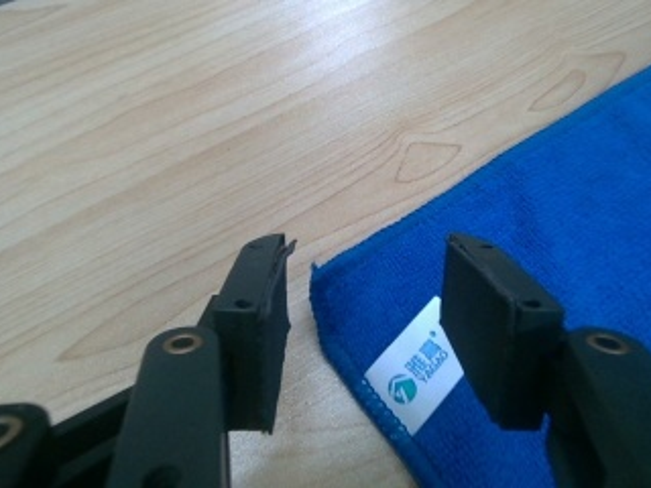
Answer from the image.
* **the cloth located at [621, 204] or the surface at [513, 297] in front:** surface at [513, 297]
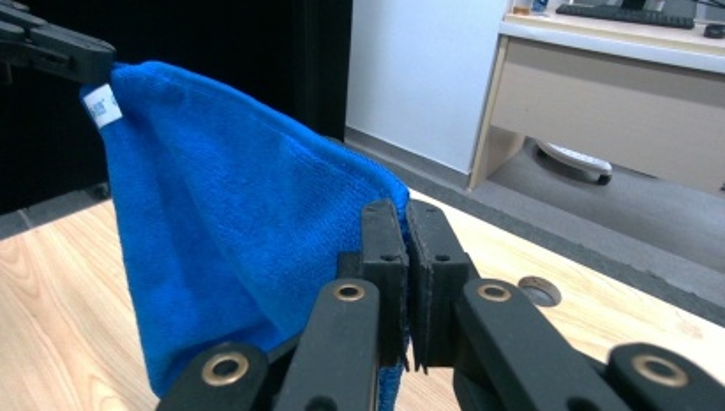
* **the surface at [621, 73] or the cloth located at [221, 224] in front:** cloth located at [221, 224]
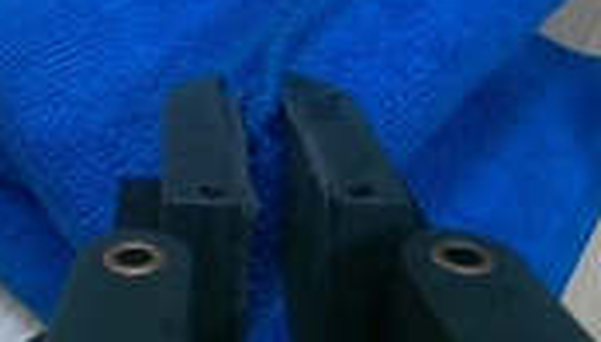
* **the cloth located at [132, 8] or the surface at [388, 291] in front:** surface at [388, 291]
